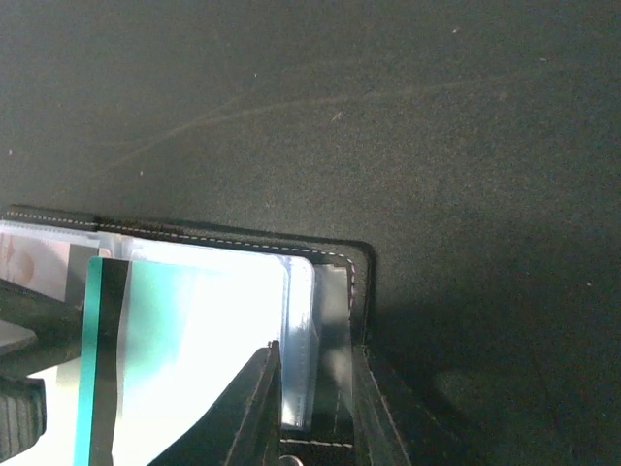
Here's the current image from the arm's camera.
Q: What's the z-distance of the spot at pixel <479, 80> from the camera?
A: The spot at pixel <479, 80> lies at roughly 8.9 centimeters from the camera.
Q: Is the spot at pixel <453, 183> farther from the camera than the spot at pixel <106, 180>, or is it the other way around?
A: In this photo, of the spot at pixel <453, 183> and the spot at pixel <106, 180>, the more distant one is the spot at pixel <106, 180>.
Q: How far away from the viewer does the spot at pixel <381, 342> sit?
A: Measured from the camera, the spot at pixel <381, 342> is 9.5 centimeters away.
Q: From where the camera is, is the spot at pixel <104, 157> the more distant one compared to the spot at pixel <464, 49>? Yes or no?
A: yes
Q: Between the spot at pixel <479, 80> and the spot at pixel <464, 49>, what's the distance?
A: Taking depth into account, the spot at pixel <479, 80> and the spot at pixel <464, 49> are 0.9 centimeters apart.
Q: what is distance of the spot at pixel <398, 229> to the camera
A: The camera sees the spot at pixel <398, 229> at a depth of 9.5 centimeters.
